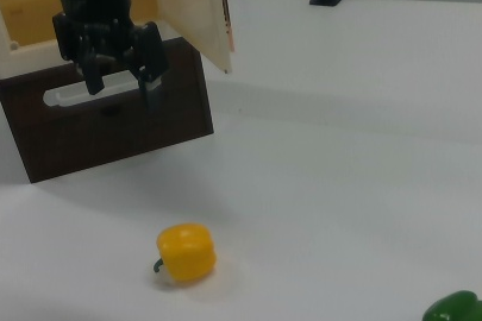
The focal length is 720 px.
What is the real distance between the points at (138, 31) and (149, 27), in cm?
1.5
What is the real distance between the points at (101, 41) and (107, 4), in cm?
5.0
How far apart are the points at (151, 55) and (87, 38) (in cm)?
8.4
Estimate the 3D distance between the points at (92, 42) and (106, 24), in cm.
4.0
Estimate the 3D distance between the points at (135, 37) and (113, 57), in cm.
5.8
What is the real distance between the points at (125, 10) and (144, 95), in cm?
10.0
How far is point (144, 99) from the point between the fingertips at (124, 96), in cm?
4.9
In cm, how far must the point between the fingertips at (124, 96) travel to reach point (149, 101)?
5.0
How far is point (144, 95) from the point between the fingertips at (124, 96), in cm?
5.2
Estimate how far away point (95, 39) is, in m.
0.82
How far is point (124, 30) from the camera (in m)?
0.79
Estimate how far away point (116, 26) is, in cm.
79.2
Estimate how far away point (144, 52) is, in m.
0.79
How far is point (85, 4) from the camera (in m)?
0.77
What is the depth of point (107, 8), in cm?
77.4
